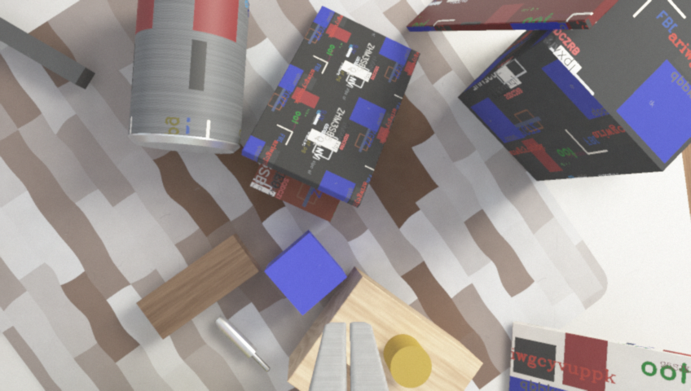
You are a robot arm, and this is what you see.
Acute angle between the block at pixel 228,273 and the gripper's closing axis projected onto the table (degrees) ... 35
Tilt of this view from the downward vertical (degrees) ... 5
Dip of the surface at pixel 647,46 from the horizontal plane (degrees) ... 0
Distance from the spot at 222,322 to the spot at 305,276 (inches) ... 3.1
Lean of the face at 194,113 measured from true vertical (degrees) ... 72
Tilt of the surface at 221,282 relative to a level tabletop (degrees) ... 0
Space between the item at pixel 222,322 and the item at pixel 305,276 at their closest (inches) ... 1.9
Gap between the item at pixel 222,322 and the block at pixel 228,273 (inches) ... 0.5
